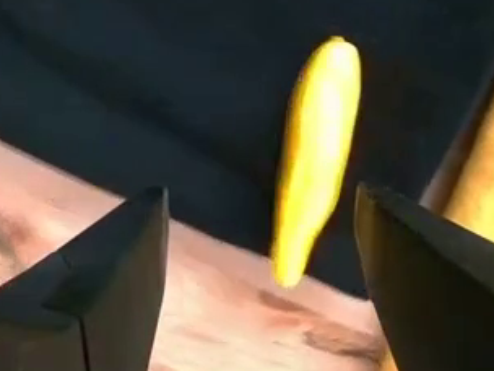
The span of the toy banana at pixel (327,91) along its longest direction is 6.7 cm.
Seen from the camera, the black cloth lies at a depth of 14.9 cm.
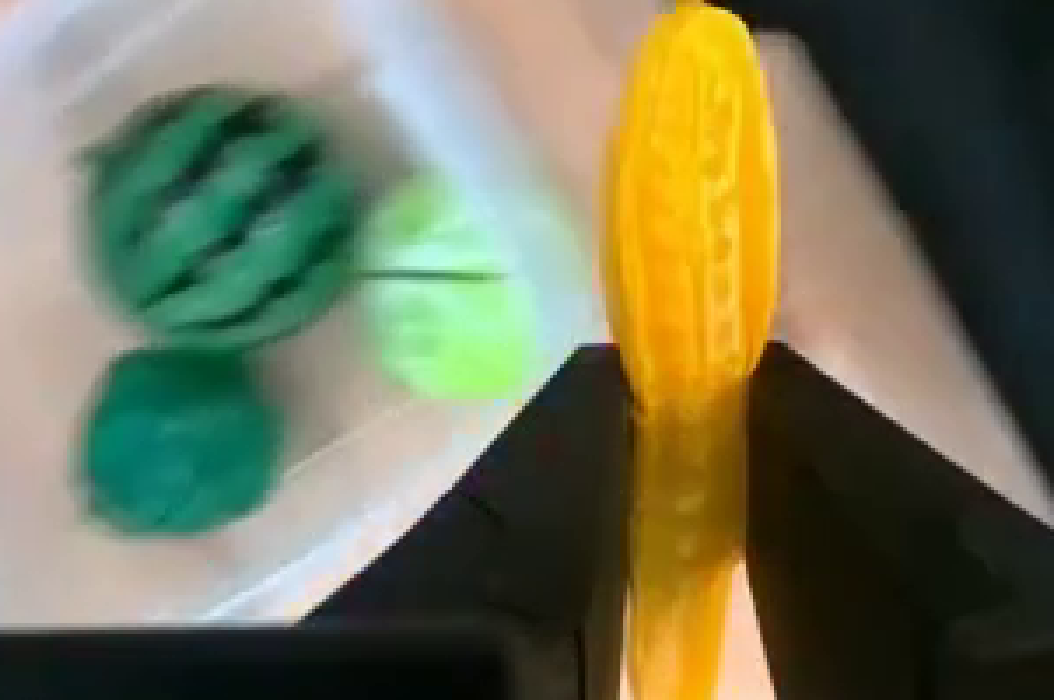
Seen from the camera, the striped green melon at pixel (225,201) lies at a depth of 23.0 cm.
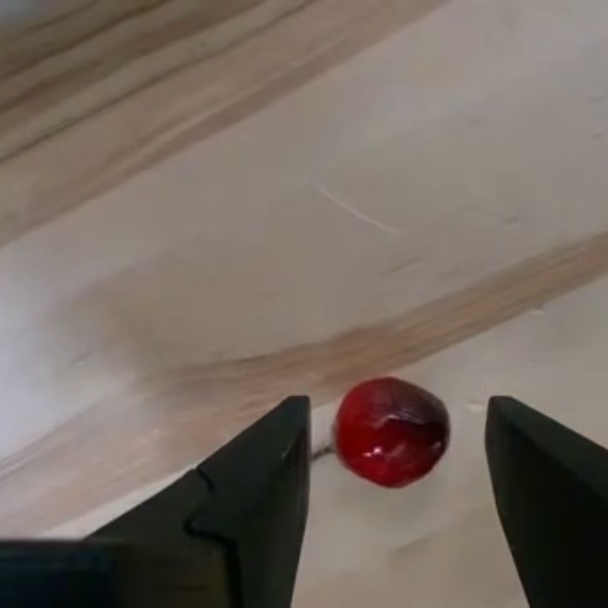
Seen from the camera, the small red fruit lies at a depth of 11.0 cm.
